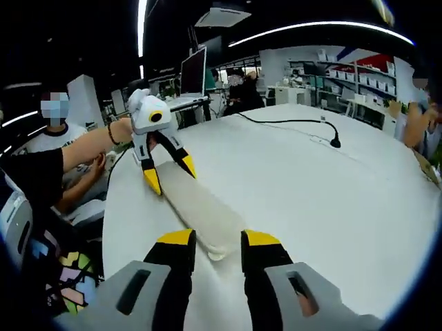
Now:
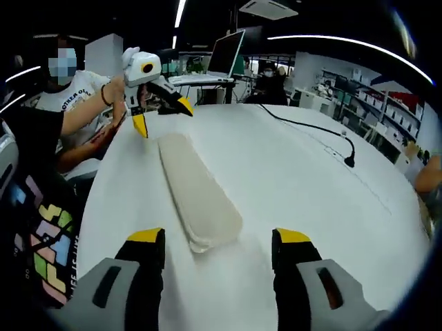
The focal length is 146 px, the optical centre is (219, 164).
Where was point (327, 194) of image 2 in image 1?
[320, 178]
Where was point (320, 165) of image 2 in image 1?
[308, 154]
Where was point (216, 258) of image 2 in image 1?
[236, 260]
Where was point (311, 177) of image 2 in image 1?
[301, 168]
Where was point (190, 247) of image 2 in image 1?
[208, 256]
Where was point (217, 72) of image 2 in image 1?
[191, 92]
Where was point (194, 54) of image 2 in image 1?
[163, 79]
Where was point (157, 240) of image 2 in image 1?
on the gripper
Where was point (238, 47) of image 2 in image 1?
[204, 63]
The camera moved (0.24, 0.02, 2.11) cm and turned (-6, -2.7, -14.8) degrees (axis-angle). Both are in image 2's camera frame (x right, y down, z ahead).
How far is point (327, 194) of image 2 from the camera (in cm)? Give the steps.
Same point in image 1: (320, 178)
Lens distortion: too large to triangulate
Depth ≈ 20.4 cm
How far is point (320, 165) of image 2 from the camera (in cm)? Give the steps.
Same point in image 1: (308, 154)
Lens distortion: too large to triangulate
Depth ≈ 27.6 cm
